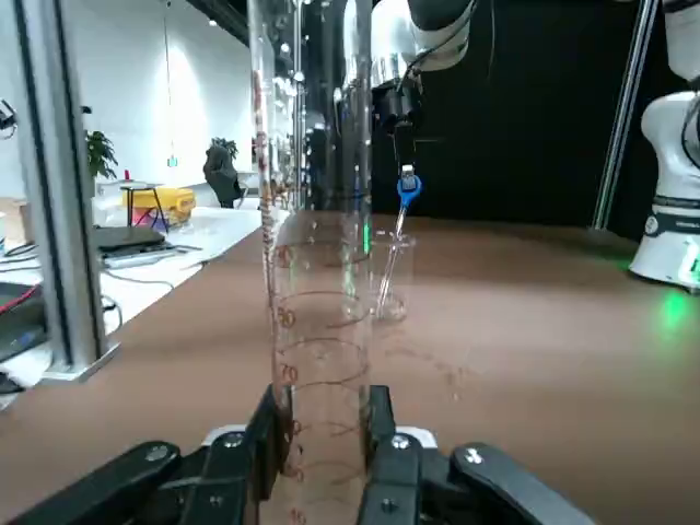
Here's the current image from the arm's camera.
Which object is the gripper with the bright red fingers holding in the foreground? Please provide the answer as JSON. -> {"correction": "The gripper's fingers are black, not bright red.", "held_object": "a clear graduated cylinder"}
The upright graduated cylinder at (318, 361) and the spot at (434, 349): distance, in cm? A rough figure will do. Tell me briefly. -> Roughly 46 cm in a straight line.
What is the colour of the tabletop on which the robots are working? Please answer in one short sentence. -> The tabletop is brown.
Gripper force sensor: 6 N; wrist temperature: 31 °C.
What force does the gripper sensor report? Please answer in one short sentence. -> The gripper force sensor reports 6 N.
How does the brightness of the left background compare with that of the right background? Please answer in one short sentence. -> The left background is brightly lit, whereas the right background is much darker.
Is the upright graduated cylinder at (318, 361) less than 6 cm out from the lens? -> No
